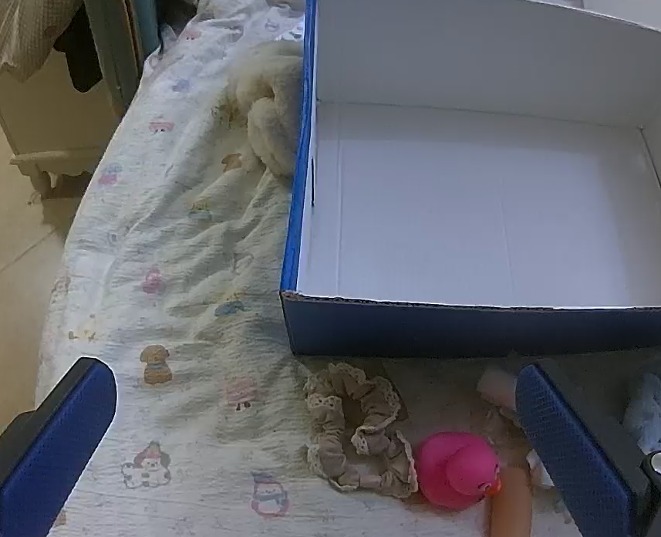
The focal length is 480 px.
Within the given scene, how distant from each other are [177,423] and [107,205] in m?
0.20

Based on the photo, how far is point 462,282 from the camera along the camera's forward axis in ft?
1.07

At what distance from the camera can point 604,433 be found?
7.8 centimetres

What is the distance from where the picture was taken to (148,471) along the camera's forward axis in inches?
9.56

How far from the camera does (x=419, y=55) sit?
0.34 meters

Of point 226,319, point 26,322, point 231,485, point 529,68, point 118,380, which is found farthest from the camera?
point 26,322

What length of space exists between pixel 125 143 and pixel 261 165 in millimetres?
132

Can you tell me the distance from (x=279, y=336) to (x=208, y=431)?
0.250ft

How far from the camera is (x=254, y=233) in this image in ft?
1.18

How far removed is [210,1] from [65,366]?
49.8 cm

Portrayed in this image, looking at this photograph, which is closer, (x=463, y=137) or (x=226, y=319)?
(x=226, y=319)

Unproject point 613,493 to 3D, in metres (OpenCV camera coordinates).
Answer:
(0.049, 0.041, 0.066)

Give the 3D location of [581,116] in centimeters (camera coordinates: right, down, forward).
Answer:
(23.7, -13.6, 38.4)

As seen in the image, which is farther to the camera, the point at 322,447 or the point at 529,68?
the point at 529,68

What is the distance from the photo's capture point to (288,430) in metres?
0.27

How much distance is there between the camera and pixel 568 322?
0.22 meters

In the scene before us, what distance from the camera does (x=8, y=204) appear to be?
1037mm

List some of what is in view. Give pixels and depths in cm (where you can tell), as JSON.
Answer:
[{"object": "lace scrunchie", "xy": [361, 428]}, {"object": "cream plush", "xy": [271, 113], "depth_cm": 36.5}]
